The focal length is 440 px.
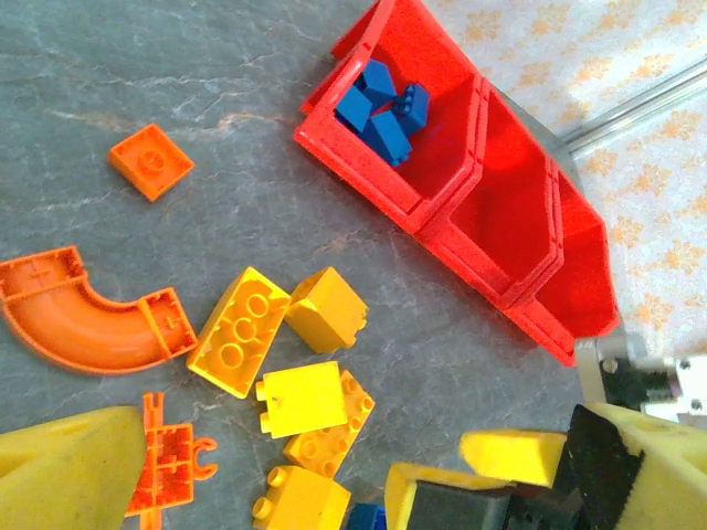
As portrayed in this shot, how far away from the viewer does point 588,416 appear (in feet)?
0.276

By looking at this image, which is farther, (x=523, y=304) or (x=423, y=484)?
(x=523, y=304)

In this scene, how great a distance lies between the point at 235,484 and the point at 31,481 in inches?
6.76

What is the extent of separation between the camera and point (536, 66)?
2.177ft

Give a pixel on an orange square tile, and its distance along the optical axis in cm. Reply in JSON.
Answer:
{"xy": [150, 162], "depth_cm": 23.7}

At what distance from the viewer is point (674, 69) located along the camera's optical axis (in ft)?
2.262

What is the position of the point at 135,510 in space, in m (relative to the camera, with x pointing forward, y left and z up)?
(0.169, 0.084, -0.096)

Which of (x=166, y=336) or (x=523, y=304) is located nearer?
(x=166, y=336)

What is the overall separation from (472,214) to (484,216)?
0.056 ft

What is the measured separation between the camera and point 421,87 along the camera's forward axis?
1.361ft

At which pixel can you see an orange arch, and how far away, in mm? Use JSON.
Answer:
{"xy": [90, 315], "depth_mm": 191}

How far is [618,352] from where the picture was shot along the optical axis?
0.569ft

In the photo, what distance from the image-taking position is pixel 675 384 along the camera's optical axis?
6.26 inches

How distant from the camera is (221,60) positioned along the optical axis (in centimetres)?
30.7

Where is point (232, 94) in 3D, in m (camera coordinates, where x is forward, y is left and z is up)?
(0.303, 0.081, 0.120)

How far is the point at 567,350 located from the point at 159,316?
385 mm

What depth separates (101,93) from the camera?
0.788 ft

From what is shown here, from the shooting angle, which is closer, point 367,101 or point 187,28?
point 187,28

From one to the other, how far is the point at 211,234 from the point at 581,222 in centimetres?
42.9
